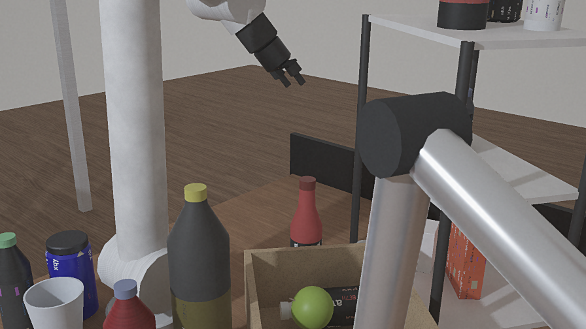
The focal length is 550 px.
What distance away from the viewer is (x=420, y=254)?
1.103 meters

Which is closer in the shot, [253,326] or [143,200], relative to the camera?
[253,326]

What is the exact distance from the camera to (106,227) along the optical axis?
2811mm

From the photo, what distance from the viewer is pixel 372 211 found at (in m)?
0.442

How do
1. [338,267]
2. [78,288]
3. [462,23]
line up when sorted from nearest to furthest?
[462,23] → [78,288] → [338,267]

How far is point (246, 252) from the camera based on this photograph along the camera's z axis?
96.8 centimetres

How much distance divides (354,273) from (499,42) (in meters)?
0.481

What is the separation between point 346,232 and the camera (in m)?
1.298

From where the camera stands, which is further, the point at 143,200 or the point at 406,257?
the point at 143,200

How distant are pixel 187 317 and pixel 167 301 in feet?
0.500

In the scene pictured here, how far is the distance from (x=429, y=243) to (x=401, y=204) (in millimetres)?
707

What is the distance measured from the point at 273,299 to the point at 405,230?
626 millimetres

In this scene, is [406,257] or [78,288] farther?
[78,288]

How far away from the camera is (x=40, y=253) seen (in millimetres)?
2561

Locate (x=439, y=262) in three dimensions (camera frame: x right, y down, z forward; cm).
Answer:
(22.6, 15.2, 85.2)

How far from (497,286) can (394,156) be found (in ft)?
2.621

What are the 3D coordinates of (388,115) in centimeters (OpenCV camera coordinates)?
(6.7, -3.4, 38.3)

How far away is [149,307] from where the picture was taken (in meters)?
0.891

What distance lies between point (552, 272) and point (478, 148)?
79.5 centimetres

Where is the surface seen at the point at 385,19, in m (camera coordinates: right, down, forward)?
(0.164, -0.257, 0.979)

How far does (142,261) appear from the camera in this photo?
883 mm

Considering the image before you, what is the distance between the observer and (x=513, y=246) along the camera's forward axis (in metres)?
0.338

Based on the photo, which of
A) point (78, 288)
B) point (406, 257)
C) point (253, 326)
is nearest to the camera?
point (406, 257)
